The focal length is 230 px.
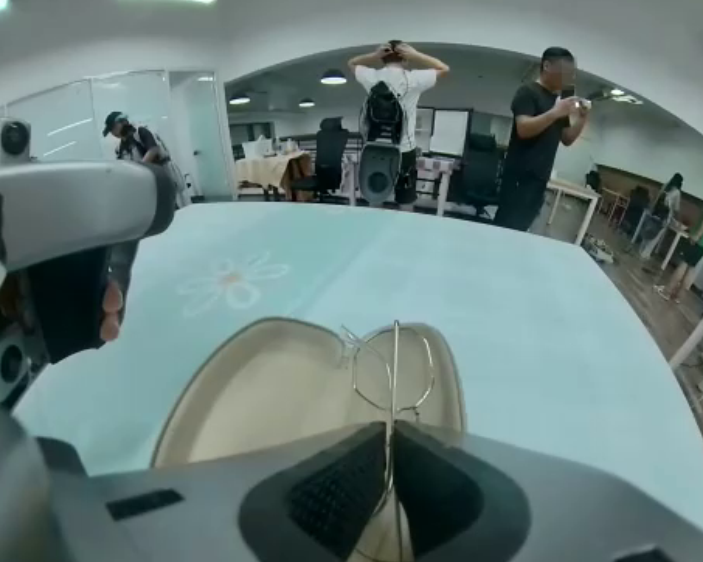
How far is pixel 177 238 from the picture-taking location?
48.0 cm

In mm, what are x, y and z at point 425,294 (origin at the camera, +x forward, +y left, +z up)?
(261, -86, -14)

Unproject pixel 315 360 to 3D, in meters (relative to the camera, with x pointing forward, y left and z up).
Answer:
(0.152, 0.025, -0.053)

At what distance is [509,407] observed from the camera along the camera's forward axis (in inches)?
5.29

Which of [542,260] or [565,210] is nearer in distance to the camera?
[542,260]

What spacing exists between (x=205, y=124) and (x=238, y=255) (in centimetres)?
478.9

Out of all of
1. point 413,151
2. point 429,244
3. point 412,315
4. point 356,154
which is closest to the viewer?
point 412,315

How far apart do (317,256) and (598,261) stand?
3.20 m

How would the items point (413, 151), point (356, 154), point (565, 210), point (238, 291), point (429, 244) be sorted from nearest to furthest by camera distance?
point (238, 291)
point (429, 244)
point (413, 151)
point (356, 154)
point (565, 210)

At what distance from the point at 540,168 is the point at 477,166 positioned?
4.420 feet

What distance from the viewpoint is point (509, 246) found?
36.5 centimetres

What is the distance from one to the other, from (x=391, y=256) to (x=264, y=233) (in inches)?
9.94

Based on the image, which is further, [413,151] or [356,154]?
[356,154]

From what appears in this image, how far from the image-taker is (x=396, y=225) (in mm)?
445

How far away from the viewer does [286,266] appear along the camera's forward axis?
333 mm

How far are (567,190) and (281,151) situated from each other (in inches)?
131.92

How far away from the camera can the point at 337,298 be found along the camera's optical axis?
0.26m

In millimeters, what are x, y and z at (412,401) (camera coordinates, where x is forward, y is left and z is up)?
(127, -36, -73)

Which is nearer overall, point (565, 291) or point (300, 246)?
point (565, 291)

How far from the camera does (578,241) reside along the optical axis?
1.98 metres

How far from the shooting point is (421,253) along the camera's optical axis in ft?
1.13

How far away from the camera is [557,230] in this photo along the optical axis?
265.6 cm

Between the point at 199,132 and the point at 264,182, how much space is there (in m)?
2.36
